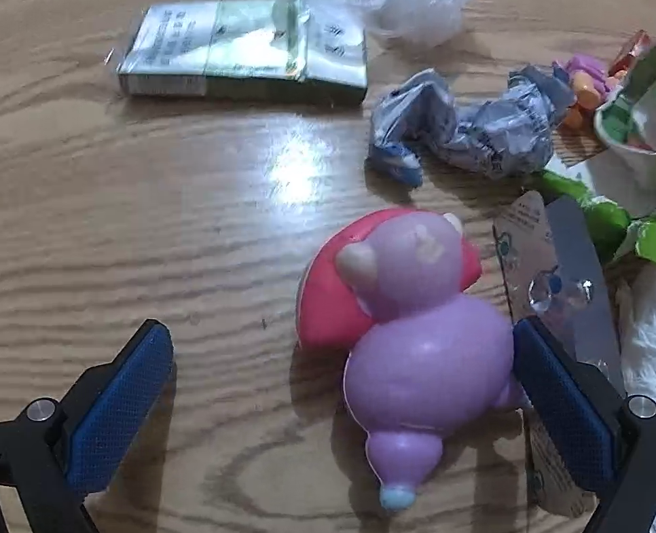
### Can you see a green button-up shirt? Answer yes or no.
No.

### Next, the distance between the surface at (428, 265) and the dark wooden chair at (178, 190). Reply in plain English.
I can't find the dark wooden chair in this picture.

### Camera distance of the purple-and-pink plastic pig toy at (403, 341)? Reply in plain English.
It's about 10.0 centimetres away.

